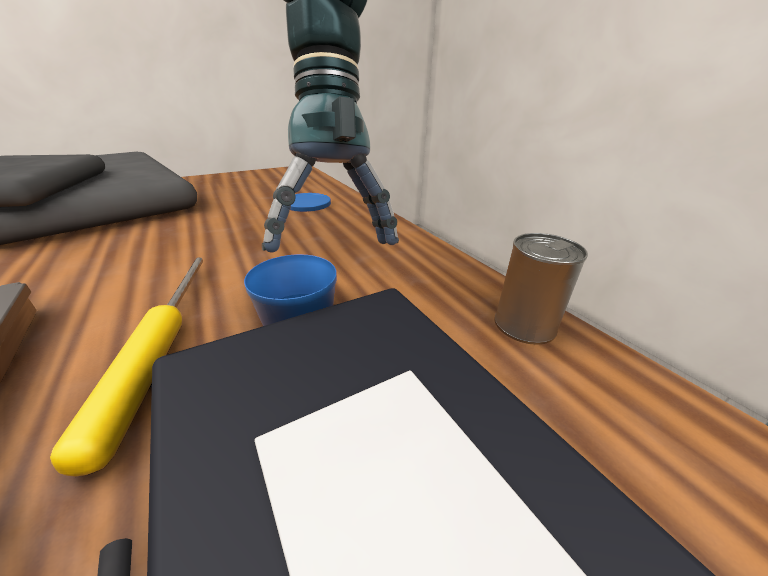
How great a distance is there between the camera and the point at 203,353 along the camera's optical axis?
0.823 feet

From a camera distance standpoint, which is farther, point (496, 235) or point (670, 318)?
point (496, 235)

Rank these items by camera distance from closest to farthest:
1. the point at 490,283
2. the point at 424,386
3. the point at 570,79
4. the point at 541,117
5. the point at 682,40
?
the point at 424,386
the point at 490,283
the point at 682,40
the point at 570,79
the point at 541,117

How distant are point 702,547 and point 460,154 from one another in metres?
2.168

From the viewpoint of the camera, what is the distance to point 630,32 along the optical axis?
3.936 feet

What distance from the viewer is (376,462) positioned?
178 mm

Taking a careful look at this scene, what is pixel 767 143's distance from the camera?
98.9 centimetres

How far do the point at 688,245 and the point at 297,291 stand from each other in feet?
4.922

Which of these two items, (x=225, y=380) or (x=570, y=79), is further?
(x=570, y=79)

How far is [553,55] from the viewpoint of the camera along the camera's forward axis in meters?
1.449

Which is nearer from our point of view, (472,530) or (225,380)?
(472,530)

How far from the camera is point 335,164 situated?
2085 millimetres

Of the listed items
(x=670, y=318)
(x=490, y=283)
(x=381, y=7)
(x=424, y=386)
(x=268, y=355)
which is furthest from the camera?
(x=381, y=7)

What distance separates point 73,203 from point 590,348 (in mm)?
722

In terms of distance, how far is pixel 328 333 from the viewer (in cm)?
27.3

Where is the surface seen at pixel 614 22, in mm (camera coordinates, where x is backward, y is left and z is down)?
(-1232, -871, -1004)

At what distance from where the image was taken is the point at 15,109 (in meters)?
1.311

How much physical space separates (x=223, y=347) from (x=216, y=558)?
0.144m

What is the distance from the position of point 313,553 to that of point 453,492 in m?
0.071

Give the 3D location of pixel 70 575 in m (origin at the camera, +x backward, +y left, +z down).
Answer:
(-0.164, 0.157, 0.144)

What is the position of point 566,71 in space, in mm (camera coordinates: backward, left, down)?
(-1420, -795, -943)

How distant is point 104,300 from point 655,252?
5.574 feet

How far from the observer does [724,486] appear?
206 millimetres
